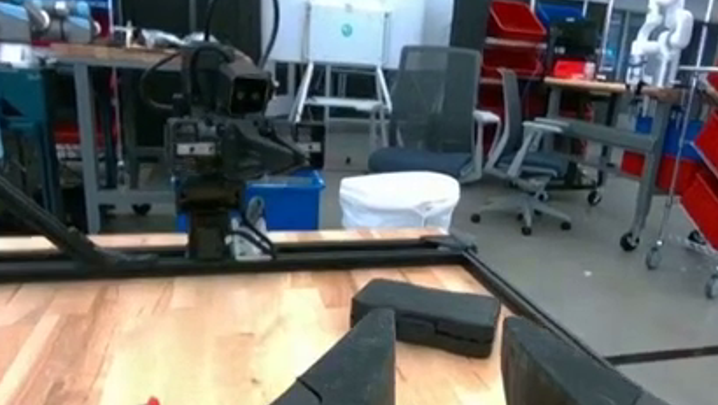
In this picture, how far from the camera is the surface at (650,11)? [meters] Answer in JSON. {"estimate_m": 3.13}
Work out how far the surface at (270,239) is from the surface at (570,104). [meters] Answer in JSON. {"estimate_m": 3.69}
Say the depth of the surface at (570,104). [meters] Answer in JSON. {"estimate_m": 4.02}
hey which is further back, the surface at (687,132) or the surface at (132,39)
Answer in JSON. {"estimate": "surface at (687,132)"}
Compute the depth of the surface at (56,113) in camera coordinates. [meters] Answer in JSON. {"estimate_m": 2.44}
